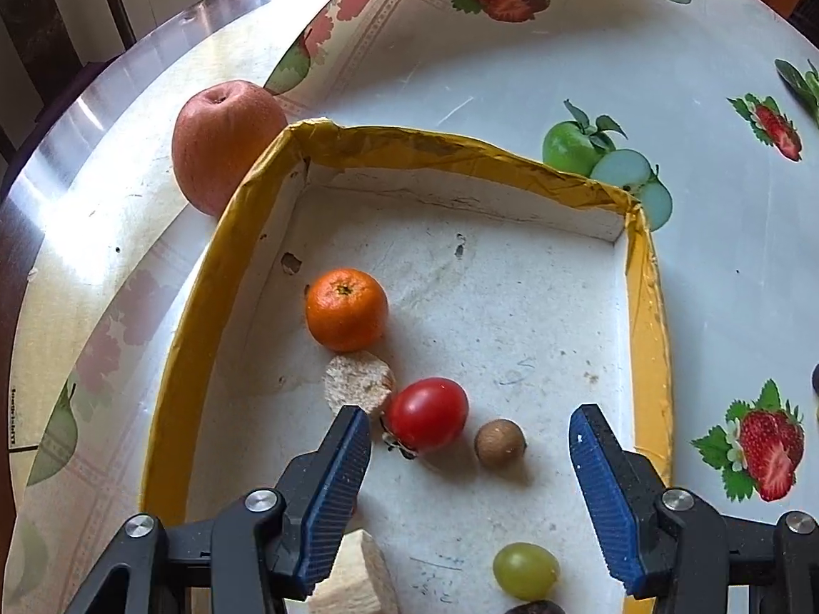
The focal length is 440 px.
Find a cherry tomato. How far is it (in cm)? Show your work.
Position in the image: (425, 417)
Edges: (392, 434), (465, 394)
Size in the image = √((465 − 392)² + (434 − 394)²) = 83 px
True size ≈ 3.2 cm
Distance = focal length × true size / size in the image = 440 × 3.2 / 83 = 17.0 cm
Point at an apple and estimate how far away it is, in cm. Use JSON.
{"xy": [226, 123], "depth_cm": 17.5}
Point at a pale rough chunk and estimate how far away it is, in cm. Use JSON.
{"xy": [357, 600], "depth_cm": 12.0}
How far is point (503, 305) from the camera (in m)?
0.214
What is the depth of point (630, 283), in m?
0.213
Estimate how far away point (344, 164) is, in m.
0.204
